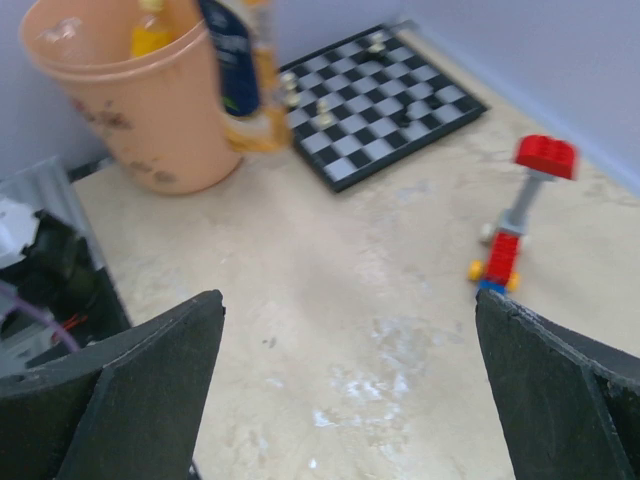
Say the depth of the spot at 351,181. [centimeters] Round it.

about 66 cm

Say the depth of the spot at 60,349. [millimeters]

about 564 mm

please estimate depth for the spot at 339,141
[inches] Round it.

about 28 in

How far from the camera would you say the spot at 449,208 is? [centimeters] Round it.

about 64 cm

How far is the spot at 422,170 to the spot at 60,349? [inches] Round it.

about 22 in

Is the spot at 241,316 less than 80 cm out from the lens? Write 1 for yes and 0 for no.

1

